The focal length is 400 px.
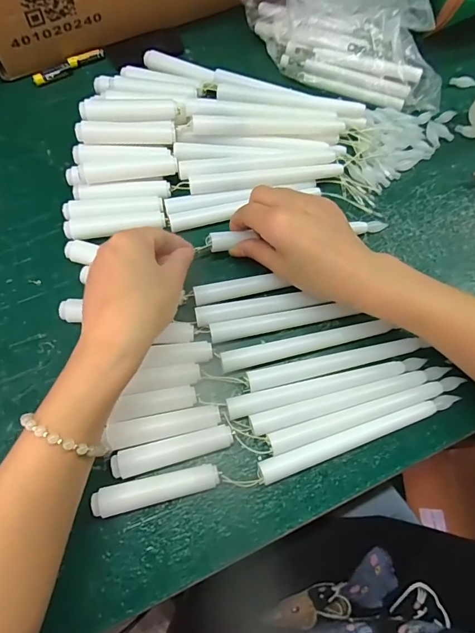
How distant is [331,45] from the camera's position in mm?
425

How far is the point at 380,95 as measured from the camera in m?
0.428

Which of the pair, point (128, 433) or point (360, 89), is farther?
point (360, 89)

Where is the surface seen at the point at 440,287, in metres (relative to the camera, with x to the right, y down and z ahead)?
(0.149, -0.021, 0.293)

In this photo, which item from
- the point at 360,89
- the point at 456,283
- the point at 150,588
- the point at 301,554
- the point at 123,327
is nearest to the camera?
the point at 123,327

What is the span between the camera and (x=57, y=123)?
0.410 meters

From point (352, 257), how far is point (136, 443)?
21.1 centimetres

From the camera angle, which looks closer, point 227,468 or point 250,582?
point 227,468

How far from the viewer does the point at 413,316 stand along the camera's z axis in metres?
0.293

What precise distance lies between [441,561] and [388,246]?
28.3 centimetres

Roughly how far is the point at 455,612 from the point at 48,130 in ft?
1.827

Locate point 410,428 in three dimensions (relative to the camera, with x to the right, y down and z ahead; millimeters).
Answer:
(138, 90, 319)

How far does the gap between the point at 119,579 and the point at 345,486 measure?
176 mm

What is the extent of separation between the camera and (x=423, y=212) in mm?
400

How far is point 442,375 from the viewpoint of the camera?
0.331 meters

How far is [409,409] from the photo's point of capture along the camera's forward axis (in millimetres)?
321

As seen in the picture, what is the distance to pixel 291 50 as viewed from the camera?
17.21 inches

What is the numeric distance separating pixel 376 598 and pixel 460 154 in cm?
44.8

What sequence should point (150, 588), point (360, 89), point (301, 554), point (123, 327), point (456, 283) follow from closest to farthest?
point (123, 327)
point (150, 588)
point (456, 283)
point (360, 89)
point (301, 554)

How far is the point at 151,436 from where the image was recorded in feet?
0.983

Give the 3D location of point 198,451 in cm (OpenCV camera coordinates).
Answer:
(-2.9, 10.2, 30.1)

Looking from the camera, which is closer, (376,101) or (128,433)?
(128,433)

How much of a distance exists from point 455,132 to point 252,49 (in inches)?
9.69
